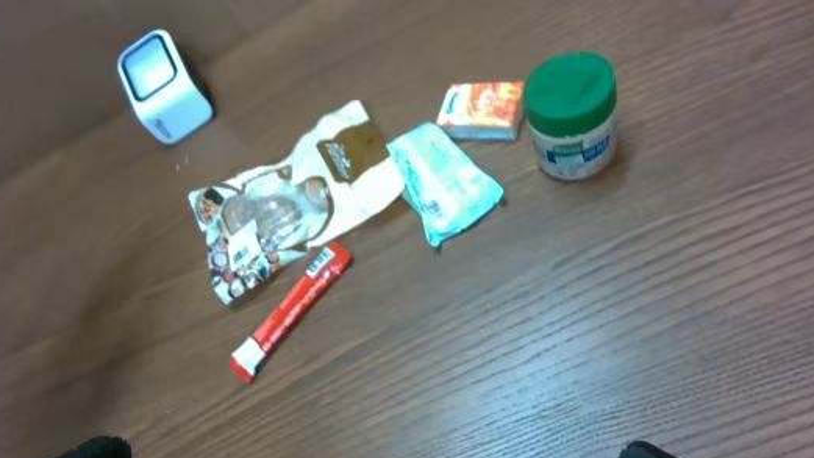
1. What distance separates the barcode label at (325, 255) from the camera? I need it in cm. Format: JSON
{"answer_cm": 50.1}
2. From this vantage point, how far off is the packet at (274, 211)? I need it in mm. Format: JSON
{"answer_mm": 534}
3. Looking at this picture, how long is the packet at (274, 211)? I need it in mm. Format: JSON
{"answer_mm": 221}
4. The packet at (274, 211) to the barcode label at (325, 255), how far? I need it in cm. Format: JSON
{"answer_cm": 8.2}
